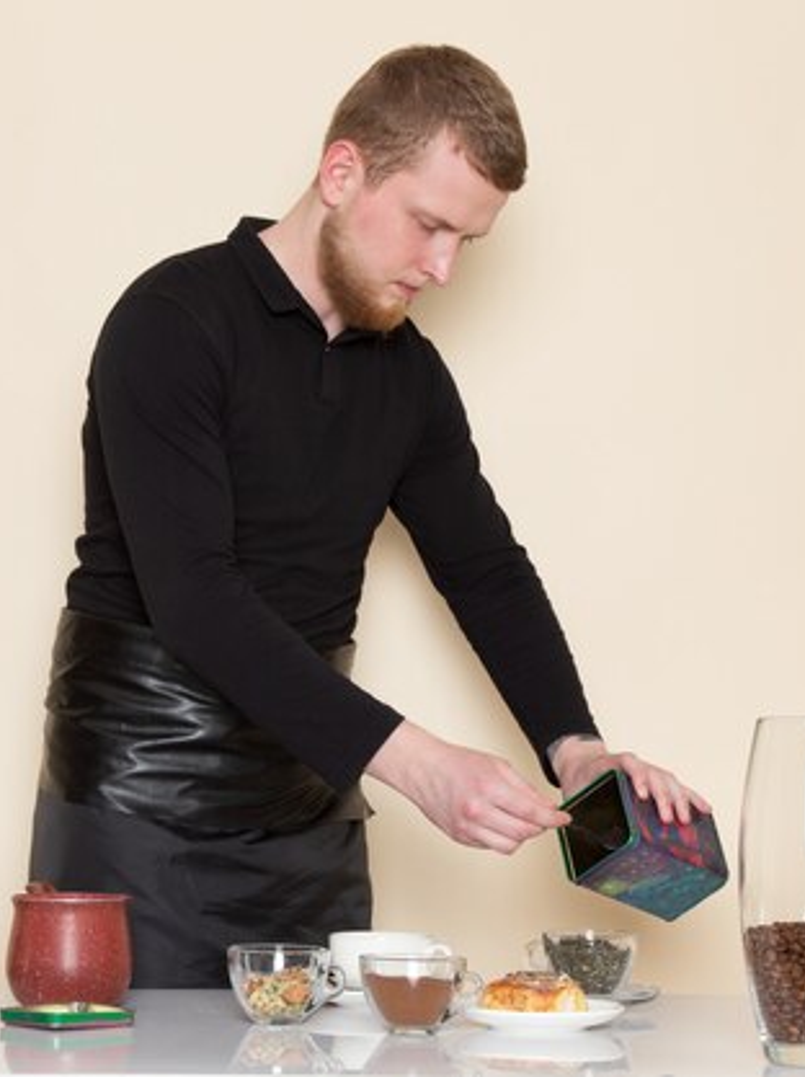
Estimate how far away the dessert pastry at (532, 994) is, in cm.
169.1
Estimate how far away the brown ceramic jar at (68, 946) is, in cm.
177.7
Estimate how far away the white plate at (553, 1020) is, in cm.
166.5
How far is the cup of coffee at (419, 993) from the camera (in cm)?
167.5
